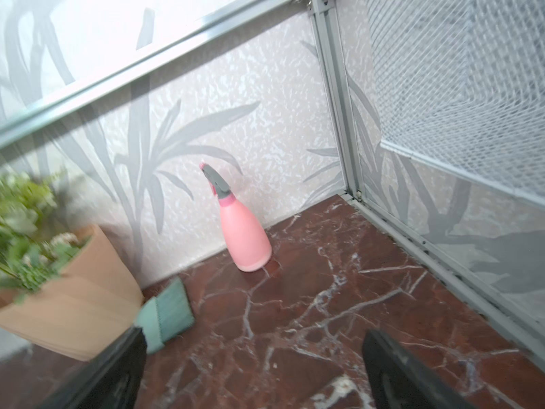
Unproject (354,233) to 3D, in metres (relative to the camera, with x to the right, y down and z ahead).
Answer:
(0.152, 0.052, 0.447)

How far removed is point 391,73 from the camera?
35.9 cm

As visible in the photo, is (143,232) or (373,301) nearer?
(373,301)

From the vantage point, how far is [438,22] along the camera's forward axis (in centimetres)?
27.0

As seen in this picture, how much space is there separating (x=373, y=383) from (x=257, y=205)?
490 mm

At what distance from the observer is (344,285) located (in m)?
0.372

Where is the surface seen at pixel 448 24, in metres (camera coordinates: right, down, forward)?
(0.184, -0.177, 0.262)

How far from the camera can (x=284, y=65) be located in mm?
459

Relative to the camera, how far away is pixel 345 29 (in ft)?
1.338

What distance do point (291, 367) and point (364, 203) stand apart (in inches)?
14.96

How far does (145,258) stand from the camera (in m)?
0.545

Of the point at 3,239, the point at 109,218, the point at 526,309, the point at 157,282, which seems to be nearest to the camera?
the point at 526,309

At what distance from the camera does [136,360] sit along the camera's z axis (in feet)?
0.271

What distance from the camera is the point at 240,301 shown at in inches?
16.23

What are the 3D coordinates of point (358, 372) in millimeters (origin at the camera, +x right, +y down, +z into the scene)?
(101, 185, 280)

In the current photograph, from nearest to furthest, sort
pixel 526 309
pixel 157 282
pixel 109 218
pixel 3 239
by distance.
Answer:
pixel 526 309, pixel 3 239, pixel 109 218, pixel 157 282

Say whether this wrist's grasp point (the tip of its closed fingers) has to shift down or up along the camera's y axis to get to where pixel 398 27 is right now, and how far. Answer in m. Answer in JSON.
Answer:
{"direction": "up", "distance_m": 0.267}

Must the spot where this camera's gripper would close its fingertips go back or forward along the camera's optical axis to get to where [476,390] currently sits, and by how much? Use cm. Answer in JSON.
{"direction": "forward", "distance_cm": 14.6}

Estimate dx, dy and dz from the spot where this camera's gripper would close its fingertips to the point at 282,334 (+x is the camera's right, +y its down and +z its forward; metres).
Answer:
(0.020, 0.128, 0.248)

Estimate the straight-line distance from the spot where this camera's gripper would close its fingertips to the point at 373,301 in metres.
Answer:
0.297

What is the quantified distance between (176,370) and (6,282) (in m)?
0.274

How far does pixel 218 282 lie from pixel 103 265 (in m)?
0.214

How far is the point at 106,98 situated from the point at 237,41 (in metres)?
0.260

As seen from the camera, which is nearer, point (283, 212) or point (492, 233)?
point (492, 233)

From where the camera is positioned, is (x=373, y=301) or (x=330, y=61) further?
(x=330, y=61)

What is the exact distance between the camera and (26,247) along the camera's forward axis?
0.354m

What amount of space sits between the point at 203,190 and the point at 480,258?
0.493 meters
